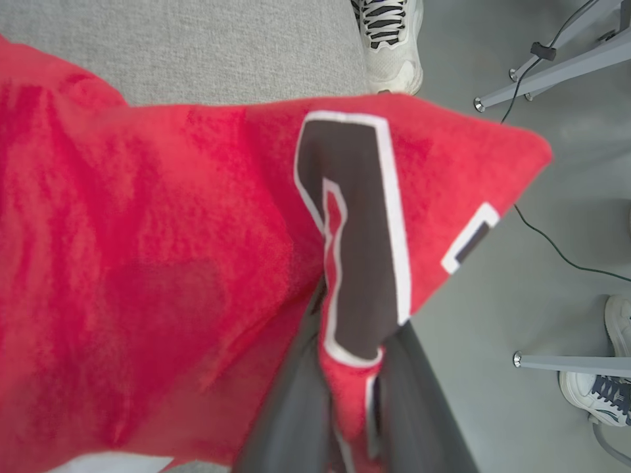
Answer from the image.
the worktop at pixel [185, 40] observed depth (cm)	19
the worktop at pixel [185, 40]–the point at [111, 230] distance (cm)	12
d_depth(the point at [286, 85], the point at [163, 60]) (cm)	4
